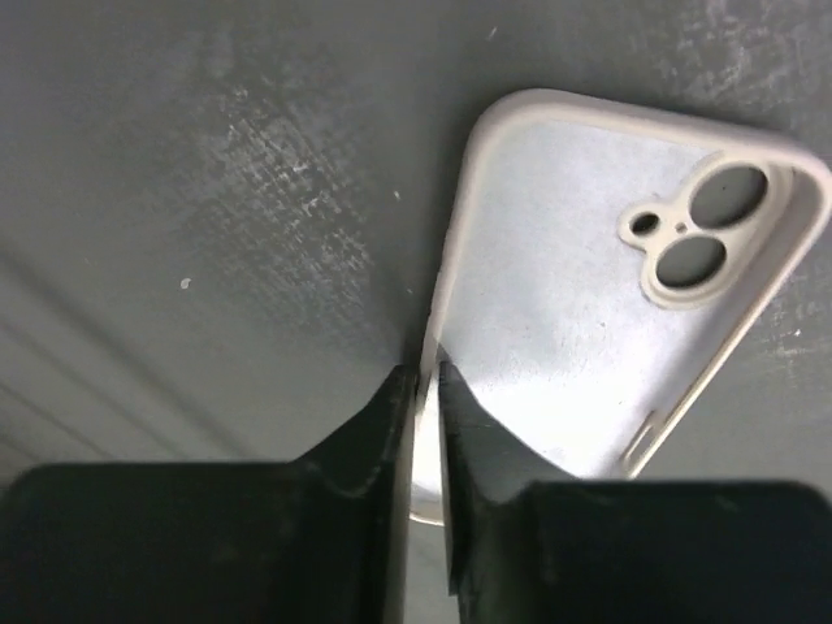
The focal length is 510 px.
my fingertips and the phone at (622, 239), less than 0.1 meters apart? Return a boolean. true
